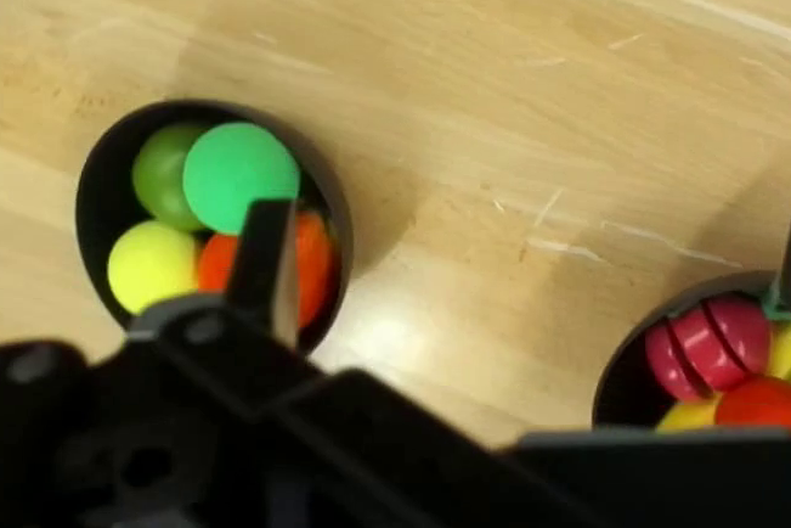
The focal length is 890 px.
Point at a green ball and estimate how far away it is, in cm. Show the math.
Pixel: (242, 168)
Edge pixels: (188, 203), (283, 145)
Size in the image = sqrt((283 - 188)**2 + (203 - 145)**2) = 111 px
Real size ~ 6.0 cm
Distance = focal length * real size / size in the image = 890 * 6.0 / 111 = 48.1 cm
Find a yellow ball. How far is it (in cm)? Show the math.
Pixel: (154, 251)
Edge pixels: (108, 281), (196, 245)
Size in the image = sqrt((196 - 108)**2 + (281 - 245)**2) = 95 px
Real size ~ 5.8 cm
Distance = focal length * real size / size in the image = 890 * 5.8 / 95 = 54.3 cm
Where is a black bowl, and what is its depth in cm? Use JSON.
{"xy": [112, 211], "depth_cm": 53.8}
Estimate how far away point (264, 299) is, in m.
0.12
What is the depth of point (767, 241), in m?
0.47
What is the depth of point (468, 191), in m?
0.52
